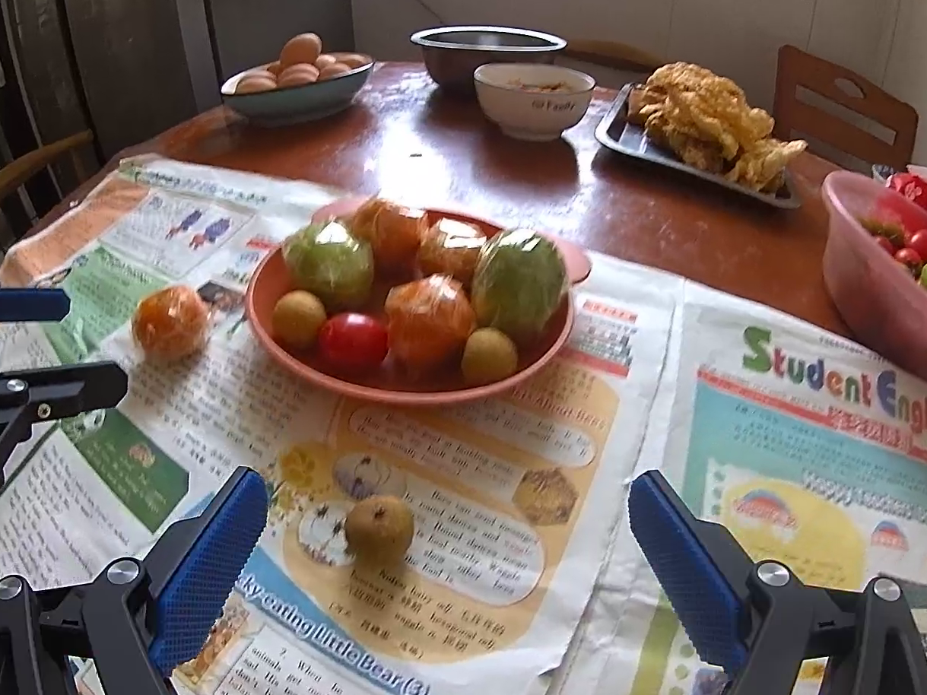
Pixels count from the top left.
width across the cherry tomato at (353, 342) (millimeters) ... 30
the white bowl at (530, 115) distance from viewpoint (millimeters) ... 368
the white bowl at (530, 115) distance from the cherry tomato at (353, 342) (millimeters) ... 290
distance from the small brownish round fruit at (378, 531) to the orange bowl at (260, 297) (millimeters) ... 131
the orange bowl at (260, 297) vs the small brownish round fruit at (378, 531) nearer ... small brownish round fruit
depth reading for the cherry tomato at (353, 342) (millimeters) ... 192
